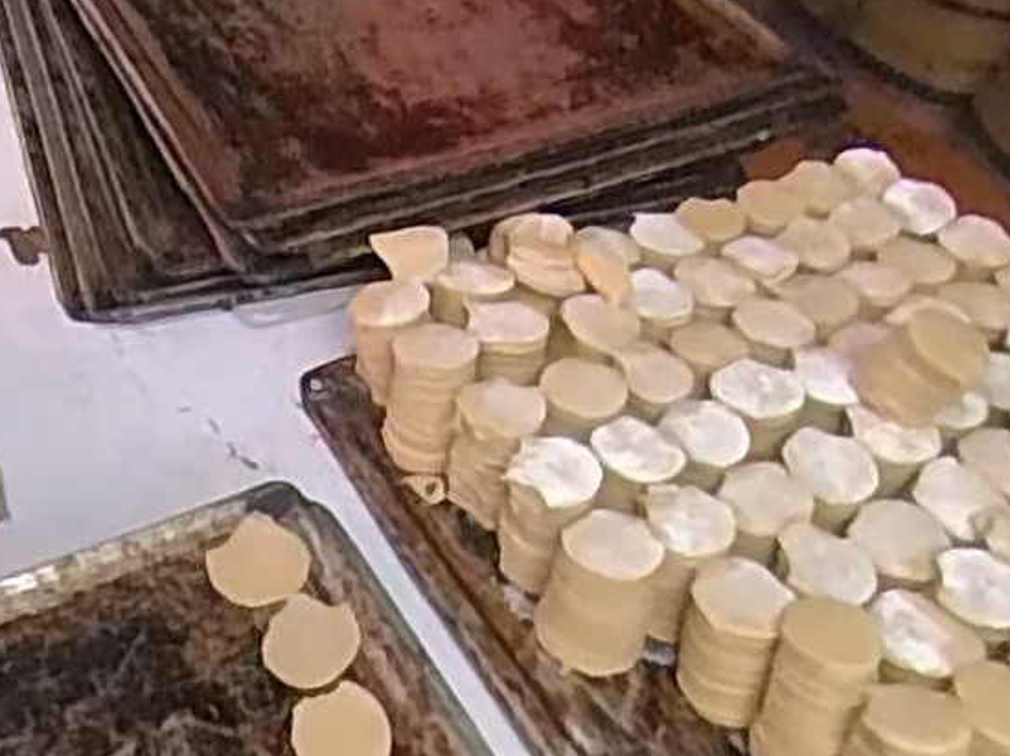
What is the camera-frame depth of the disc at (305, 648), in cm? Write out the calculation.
Edge pixels: (261, 642), (360, 642)
Actual size parallel to the image plane ≈ 3.2 cm
Apparent size = 360 - 261 = 99 px
Focal length ≈ 1220 px
Distance from the camera = focal length * actual size / apparent size = 1220 * 3.2 / 99 = 39.4 cm
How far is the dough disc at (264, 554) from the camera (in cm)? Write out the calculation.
Edge pixels: (223, 598), (294, 531)
Actual size parallel to the image plane ≈ 3.3 cm
Apparent size = sqrt((294 - 223)^2 + (598 - 531)^2) = 98 px
Distance from the camera = focal length * actual size / apparent size = 1220 * 3.3 / 98 = 41.1 cm
